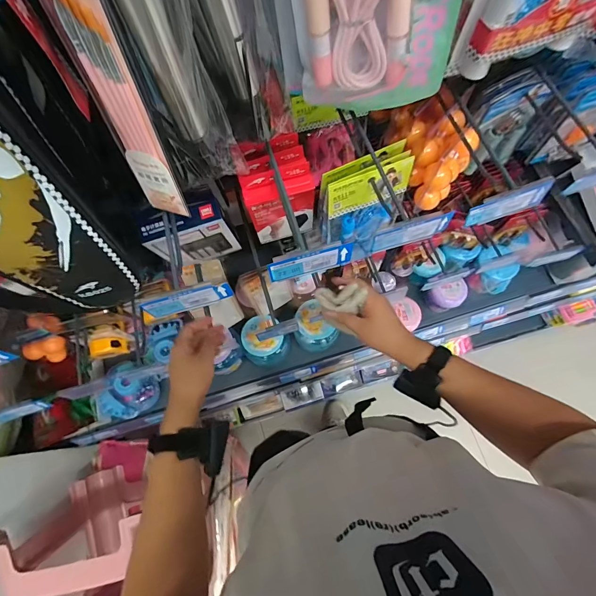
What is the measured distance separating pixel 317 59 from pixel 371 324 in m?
0.341

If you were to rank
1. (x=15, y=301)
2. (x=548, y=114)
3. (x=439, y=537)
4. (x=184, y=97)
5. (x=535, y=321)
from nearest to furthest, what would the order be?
(x=439, y=537) → (x=184, y=97) → (x=15, y=301) → (x=548, y=114) → (x=535, y=321)

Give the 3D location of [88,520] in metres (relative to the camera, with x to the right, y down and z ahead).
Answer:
(-0.458, 0.486, 0.756)

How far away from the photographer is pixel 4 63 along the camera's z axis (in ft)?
1.005

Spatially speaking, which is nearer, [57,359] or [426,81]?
[426,81]

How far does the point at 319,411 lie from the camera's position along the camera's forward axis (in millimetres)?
1401

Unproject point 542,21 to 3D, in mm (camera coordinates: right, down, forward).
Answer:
(248, -280, 350)

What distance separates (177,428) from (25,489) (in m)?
0.525

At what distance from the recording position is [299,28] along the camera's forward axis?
1.122 feet

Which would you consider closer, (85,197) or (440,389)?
(85,197)

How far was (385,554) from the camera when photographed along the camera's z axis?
9.46 inches

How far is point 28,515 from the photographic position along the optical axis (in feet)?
2.246

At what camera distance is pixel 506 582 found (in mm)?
189

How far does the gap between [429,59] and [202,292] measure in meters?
0.343

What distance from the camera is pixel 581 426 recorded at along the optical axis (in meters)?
0.389

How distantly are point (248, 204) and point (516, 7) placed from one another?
1.157 ft

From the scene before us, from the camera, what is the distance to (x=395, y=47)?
1.133 ft

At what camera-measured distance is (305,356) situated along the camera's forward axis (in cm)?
91.8

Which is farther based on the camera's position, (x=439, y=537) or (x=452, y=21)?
(x=452, y=21)

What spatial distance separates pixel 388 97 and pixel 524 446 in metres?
0.449

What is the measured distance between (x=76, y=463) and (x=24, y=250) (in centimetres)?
73.2

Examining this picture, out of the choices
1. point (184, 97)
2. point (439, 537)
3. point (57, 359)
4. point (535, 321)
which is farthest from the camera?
point (535, 321)

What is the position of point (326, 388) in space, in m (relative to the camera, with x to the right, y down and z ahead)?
(0.108, 0.339, 1.291)
